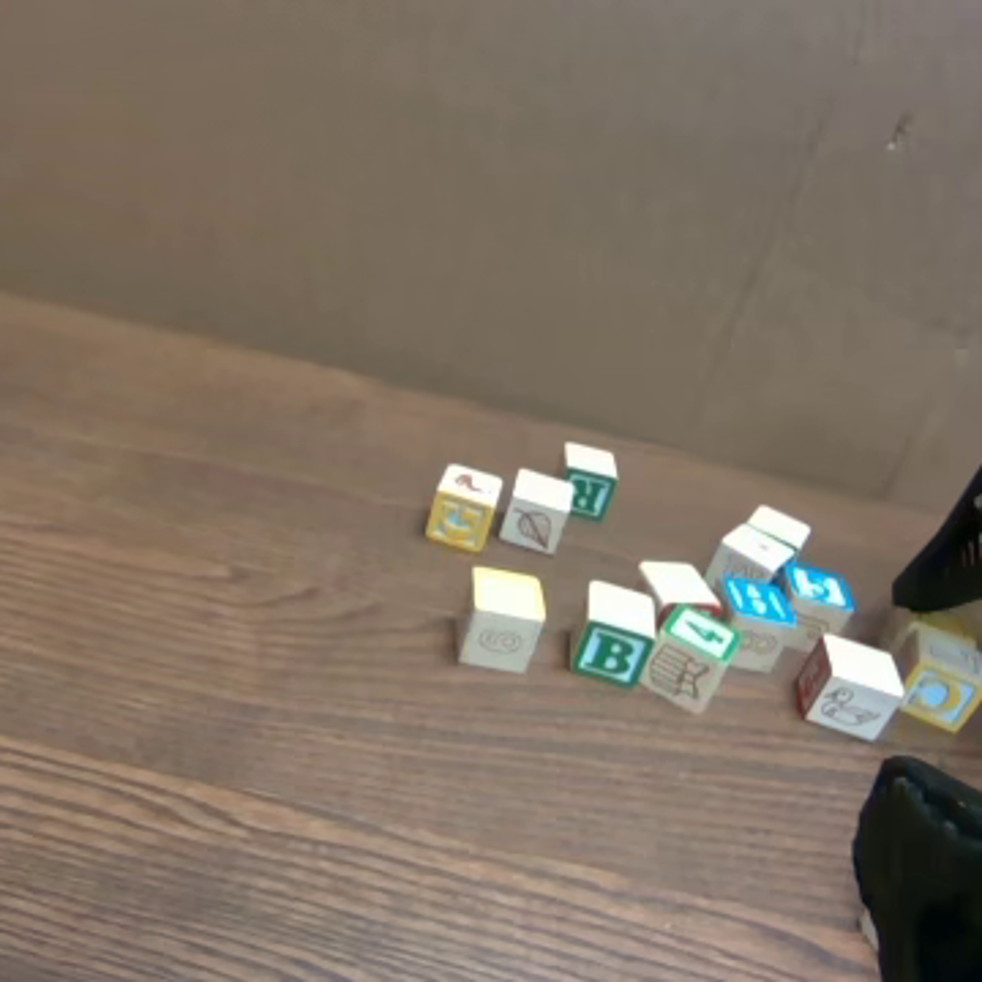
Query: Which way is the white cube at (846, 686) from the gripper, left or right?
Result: Right.
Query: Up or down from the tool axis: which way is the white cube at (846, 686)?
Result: Down.
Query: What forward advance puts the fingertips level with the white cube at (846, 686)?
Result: 23.4cm.
